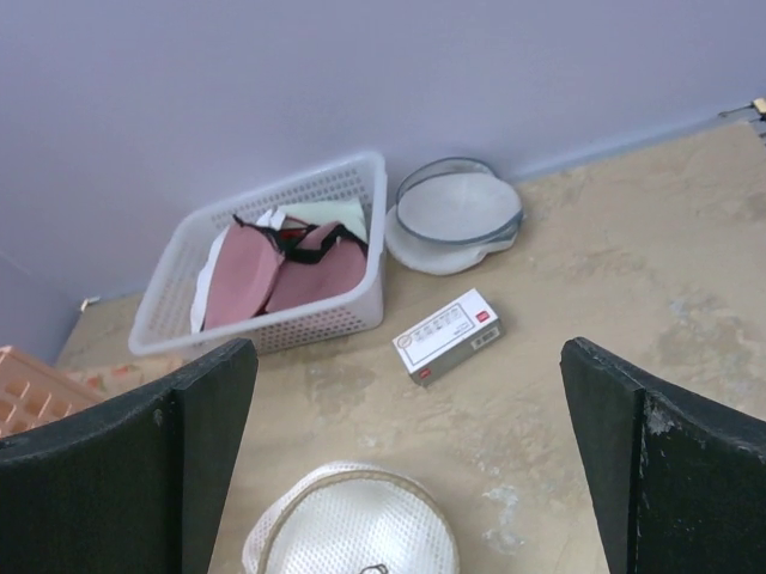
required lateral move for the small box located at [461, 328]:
right
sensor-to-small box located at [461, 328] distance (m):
0.555
